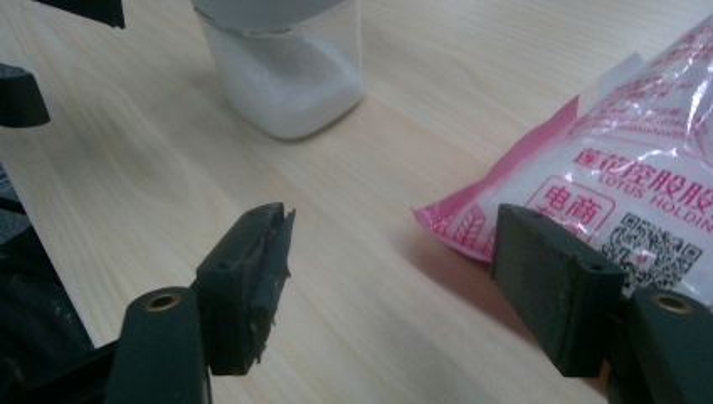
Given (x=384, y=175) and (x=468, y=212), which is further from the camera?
(x=384, y=175)

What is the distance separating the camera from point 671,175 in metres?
0.116

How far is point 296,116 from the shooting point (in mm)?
202

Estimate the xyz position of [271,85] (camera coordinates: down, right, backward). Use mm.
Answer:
(-60, -44, -189)

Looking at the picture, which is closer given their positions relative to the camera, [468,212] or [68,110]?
[468,212]

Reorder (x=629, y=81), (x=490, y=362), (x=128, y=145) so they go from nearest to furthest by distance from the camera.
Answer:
(x=490, y=362), (x=629, y=81), (x=128, y=145)

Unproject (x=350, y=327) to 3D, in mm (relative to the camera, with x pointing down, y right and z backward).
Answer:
(51, -2, -149)

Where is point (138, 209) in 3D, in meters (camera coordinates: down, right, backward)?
(0.004, -0.115, -0.193)

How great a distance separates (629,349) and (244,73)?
0.620ft

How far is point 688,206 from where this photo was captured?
111 millimetres

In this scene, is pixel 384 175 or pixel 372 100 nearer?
pixel 384 175

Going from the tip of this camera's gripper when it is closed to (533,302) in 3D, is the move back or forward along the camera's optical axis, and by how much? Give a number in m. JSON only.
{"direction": "back", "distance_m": 0.035}

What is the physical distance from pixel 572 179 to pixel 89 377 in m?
0.147

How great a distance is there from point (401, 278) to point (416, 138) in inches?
3.48

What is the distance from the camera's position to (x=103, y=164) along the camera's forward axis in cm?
21.5

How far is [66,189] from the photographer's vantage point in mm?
205

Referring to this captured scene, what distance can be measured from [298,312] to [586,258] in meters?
0.116

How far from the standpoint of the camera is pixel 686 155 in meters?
0.118

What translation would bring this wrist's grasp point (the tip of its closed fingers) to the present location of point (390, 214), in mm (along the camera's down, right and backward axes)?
(0, 8, -69)

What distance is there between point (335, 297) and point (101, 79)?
249 mm

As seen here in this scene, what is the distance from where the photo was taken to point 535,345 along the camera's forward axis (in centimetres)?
14.0

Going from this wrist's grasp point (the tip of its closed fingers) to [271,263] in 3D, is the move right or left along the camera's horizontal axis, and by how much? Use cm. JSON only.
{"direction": "left", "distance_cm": 2.8}

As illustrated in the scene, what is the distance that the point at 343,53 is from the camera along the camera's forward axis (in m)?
0.198

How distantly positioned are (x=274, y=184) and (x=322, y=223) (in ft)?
0.123

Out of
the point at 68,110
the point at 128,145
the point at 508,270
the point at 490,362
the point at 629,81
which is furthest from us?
the point at 68,110

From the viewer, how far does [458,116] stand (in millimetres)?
221

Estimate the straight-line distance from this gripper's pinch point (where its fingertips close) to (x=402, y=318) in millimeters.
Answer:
57
